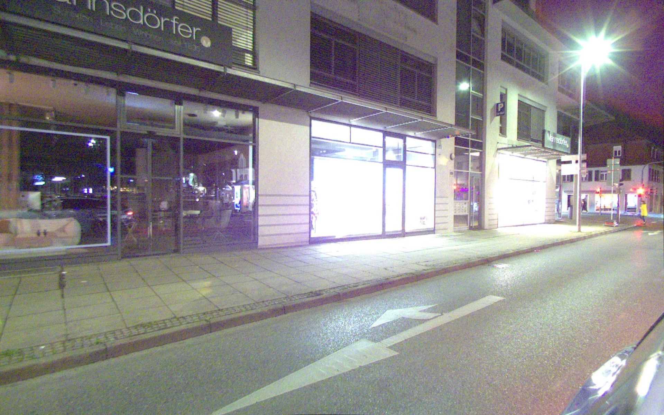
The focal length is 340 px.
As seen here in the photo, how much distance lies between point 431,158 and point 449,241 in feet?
12.7

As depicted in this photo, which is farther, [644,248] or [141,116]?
[644,248]

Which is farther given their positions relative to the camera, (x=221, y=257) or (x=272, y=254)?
(x=272, y=254)

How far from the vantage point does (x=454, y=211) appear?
1420 centimetres

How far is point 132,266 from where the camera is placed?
620 centimetres

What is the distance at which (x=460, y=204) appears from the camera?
48.5 ft

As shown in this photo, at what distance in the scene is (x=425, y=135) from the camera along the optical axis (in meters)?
12.9

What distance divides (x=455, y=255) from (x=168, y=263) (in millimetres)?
6511

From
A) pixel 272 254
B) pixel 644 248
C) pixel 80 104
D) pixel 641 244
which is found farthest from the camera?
pixel 641 244

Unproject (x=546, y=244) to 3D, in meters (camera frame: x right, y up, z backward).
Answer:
(7.14, -1.28, -11.18)

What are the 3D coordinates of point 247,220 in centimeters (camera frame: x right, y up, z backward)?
(-234, -46, -1004)

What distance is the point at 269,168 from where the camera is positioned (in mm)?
8891

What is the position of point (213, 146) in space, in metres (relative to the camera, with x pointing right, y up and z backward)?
(-4.20, 2.03, -12.68)

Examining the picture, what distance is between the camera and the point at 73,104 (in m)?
8.63

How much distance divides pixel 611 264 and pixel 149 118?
41.2 feet

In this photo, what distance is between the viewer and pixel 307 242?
965 cm

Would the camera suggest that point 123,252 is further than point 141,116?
No

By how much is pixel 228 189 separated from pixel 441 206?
8233mm

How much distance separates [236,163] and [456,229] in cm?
931

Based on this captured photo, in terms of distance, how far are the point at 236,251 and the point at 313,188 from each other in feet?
10.5

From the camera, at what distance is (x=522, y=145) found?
15.7 m

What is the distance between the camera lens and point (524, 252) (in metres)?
9.74

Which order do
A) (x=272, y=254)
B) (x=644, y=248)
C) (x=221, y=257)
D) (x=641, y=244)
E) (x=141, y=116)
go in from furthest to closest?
1. (x=641, y=244)
2. (x=644, y=248)
3. (x=141, y=116)
4. (x=272, y=254)
5. (x=221, y=257)
